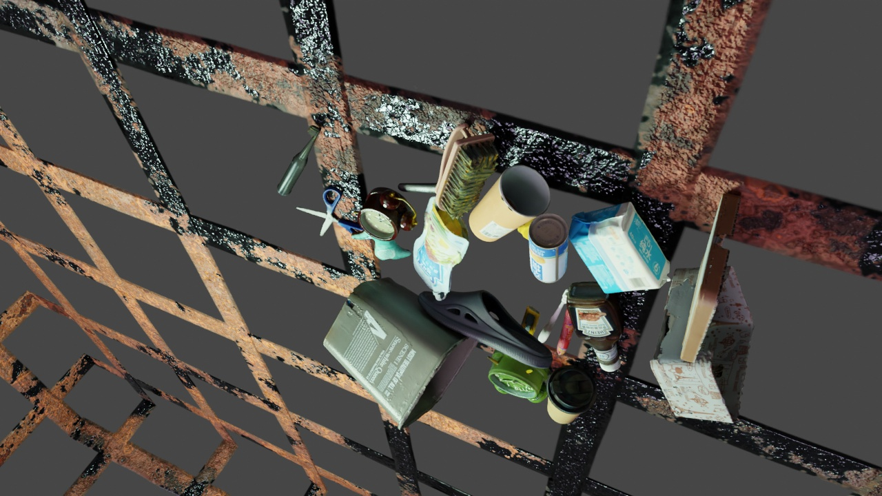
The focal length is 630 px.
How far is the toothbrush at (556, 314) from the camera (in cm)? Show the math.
Edge pixels: (568, 291), (539, 341)
True size across the view ≈ 10.0 cm
Size in pixels = sqrt((568 - 539)^2 + (341 - 291)^2) = 58 px
Distance from the camera = focal length * true size / size in pixels = 630 * 10.0 / 58 = 108.6 cm
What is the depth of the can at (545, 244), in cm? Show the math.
Edge pixels: (547, 213), (547, 283)
True size across the view ≈ 9.9 cm
Size in pixels = 283 - 213 = 70 px
Distance from the camera = focal length * true size / size in pixels = 630 * 9.9 / 70 = 89.1 cm
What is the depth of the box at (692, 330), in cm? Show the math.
Edge pixels: (729, 192), (689, 418)
True size across the view ≈ 29.1 cm
Size in pixels = sqrt((729 - 689)^2 + (418 - 192)^2) = 230 px
Distance from the camera = focal length * true size / size in pixels = 630 * 29.1 / 230 = 79.7 cm
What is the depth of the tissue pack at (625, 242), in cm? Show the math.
Edge pixels: (593, 210), (646, 290)
True size across the view ≈ 13.2 cm
Size in pixels = sqrt((646 - 593)^2 + (290 - 210)^2) = 96 px
Distance from the camera = focal length * true size / size in pixels = 630 * 13.2 / 96 = 86.6 cm
